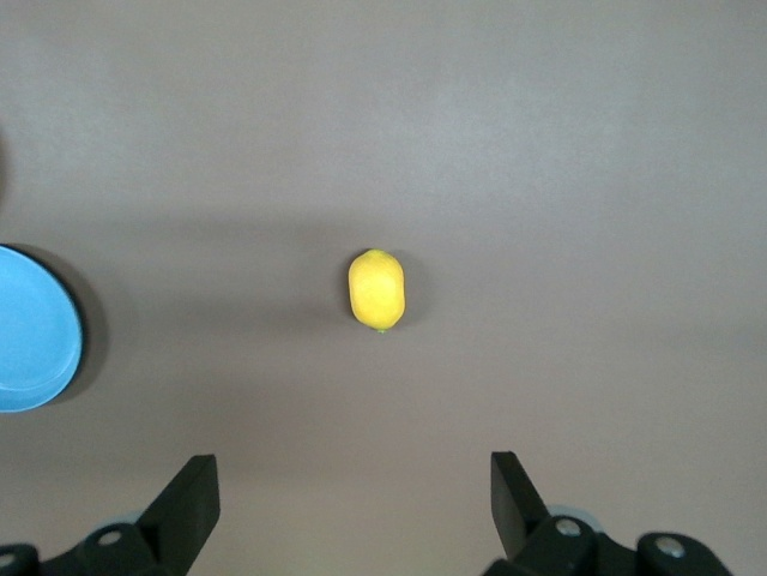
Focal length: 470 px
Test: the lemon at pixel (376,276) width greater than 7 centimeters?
No.
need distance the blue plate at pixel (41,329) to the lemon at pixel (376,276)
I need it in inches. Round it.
The distance is about 15 inches.
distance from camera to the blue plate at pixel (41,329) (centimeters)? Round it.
Maybe 52 centimeters.
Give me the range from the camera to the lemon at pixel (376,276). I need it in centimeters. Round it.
I'd estimate 46 centimeters.
